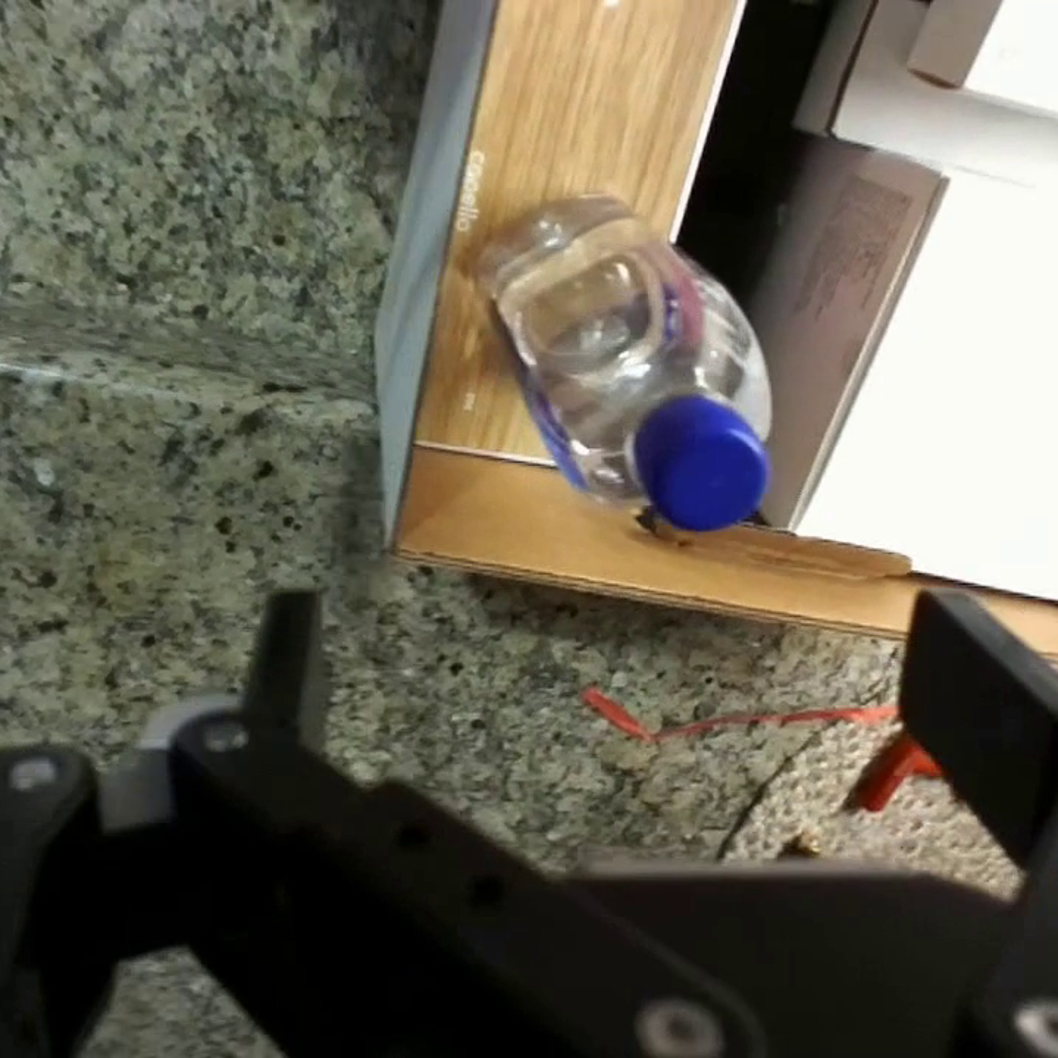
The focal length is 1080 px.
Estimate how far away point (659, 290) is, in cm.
30.0
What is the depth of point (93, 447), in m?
0.493
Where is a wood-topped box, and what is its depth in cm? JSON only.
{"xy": [572, 85], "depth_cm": 38.5}
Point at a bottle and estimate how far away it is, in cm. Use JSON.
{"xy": [631, 340], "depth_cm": 30.0}
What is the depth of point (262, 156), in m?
0.549
